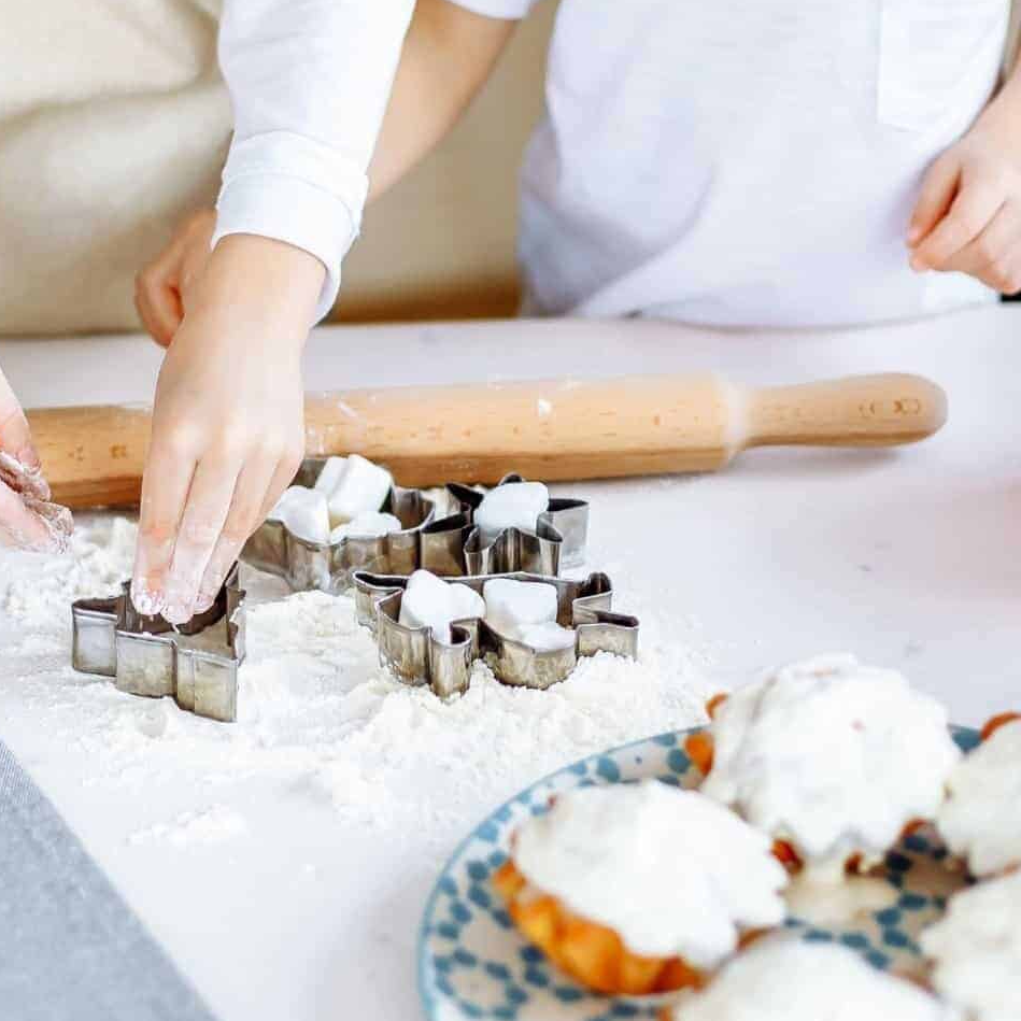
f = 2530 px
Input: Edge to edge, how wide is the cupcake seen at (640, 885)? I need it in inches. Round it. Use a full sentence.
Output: The width of the cupcake seen at (640, 885) is 3in.
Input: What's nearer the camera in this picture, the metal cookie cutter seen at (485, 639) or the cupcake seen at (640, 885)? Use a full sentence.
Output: Checking the metal cookie cutter seen at (485, 639) against the cupcake seen at (640, 885), the one with less depth is the cupcake.
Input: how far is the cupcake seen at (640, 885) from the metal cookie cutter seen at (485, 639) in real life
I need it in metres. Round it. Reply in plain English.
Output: Straight-line distance, the metal cookie cutter seen at (485, 639) to the cupcake seen at (640, 885): 0.19m.
